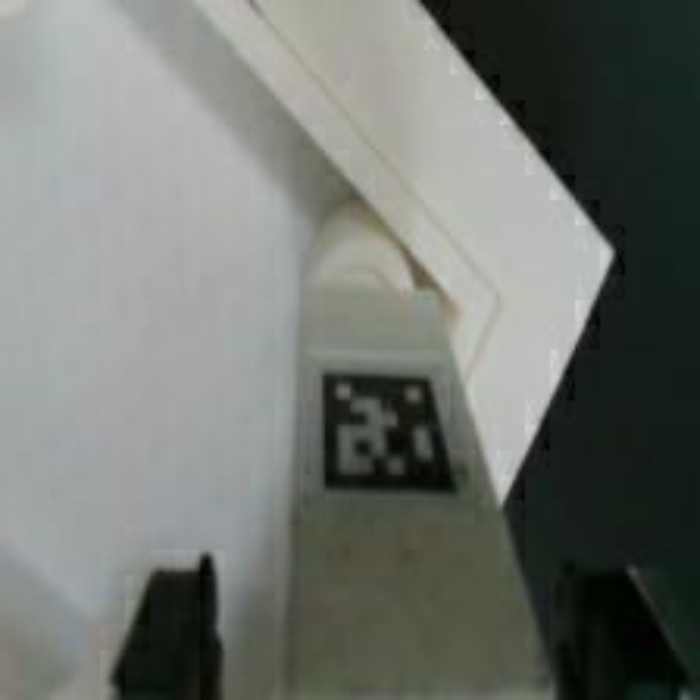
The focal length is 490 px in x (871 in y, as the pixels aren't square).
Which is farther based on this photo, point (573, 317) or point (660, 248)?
point (660, 248)

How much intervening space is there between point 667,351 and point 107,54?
175mm

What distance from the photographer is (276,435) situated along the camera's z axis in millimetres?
158

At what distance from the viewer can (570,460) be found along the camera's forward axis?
16.4 centimetres

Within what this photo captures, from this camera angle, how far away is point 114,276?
0.484 feet

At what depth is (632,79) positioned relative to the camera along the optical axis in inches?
5.62

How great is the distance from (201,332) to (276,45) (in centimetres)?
6.1

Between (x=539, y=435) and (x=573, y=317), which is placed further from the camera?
(x=539, y=435)

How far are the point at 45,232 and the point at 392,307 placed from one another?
0.348 feet

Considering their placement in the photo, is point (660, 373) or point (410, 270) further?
point (660, 373)

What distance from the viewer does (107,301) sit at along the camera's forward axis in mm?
149

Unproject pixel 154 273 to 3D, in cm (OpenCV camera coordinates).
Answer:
(-6.0, -1.2, 14.8)

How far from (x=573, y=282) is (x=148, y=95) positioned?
117 millimetres

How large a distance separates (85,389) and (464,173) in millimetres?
119

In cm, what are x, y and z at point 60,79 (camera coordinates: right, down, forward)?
(-8.1, -4.1, 13.7)

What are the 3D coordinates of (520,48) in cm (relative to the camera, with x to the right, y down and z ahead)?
(4.7, -4.7, 14.0)

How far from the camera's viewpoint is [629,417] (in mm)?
162

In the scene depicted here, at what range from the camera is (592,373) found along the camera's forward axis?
15.9 cm

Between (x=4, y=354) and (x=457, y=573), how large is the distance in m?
0.15

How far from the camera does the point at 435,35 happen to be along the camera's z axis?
0.368 feet

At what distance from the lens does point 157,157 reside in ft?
0.46
